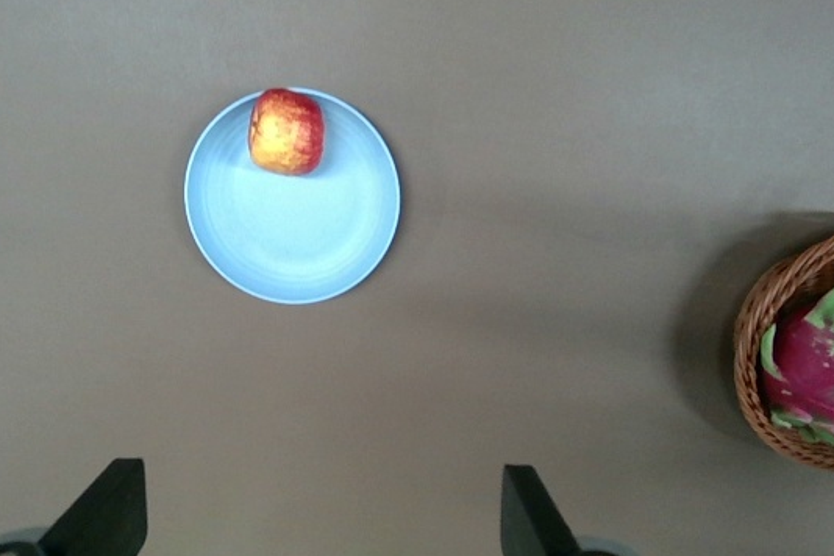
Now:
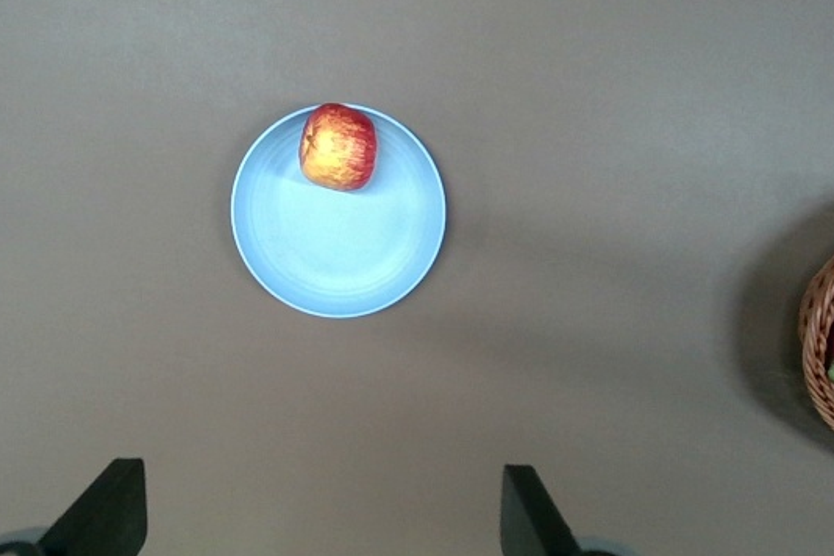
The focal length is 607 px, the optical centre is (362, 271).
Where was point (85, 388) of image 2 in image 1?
[57, 387]
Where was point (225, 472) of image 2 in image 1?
[203, 462]
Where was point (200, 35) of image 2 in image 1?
[142, 27]
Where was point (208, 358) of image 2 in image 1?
[176, 351]
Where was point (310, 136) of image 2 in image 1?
[255, 123]
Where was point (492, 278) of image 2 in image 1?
[453, 255]
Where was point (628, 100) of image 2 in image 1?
[578, 66]
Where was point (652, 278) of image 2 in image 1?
[613, 245]
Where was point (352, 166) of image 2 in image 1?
[298, 150]
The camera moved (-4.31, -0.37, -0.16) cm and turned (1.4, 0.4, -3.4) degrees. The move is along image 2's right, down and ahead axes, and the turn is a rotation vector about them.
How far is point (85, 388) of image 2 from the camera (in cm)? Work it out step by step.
In image 1: (57, 387)
Lens distortion: small
Corrected for the turn = (57, 387) rotated by (-1.4, -0.4, 3.4) degrees = (43, 384)
Parallax in x = 43 - 85 = -42 px
Pixels from centre = 43 - 362 = -319 px
Depth = (focal length · move right - pixels from centre · move ahead) / parallax = (607 · (-4.31) - (-319) · (-0.16)) / (-42) = (-2616.17 - 51.04) / (-42) = -2667.21 / (-42) = 63.5 cm
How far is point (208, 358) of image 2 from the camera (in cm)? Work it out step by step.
In image 1: (176, 351)
Lens distortion: small
Corrected for the turn = (176, 351) rotated by (-1.4, -0.4, 3.4) degrees = (166, 355)
Parallax in x = 166 - 208 = -42 px
Pixels from centre = 166 - 362 = -196 px
Depth = (focal length · move right - pixels from centre · move ahead) / parallax = (607 · (-4.31) - (-196) · (-0.16)) / (-42) = (-2616.17 - 31.36) / (-42) = -2647.53 / (-42) = 63.0 cm
